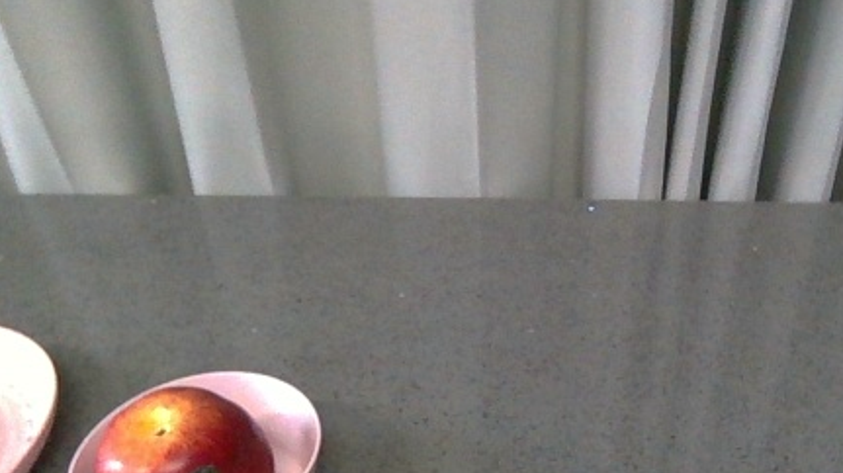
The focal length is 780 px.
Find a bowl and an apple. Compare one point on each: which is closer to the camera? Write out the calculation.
Bowl: pixel (280, 411), depth ≈ 43.1 cm
Apple: pixel (180, 430), depth ≈ 35.5 cm
Depths: 35.5 < 43.1
Closer: apple
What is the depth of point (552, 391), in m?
0.49
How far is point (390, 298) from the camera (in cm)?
59.2
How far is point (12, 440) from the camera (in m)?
0.45
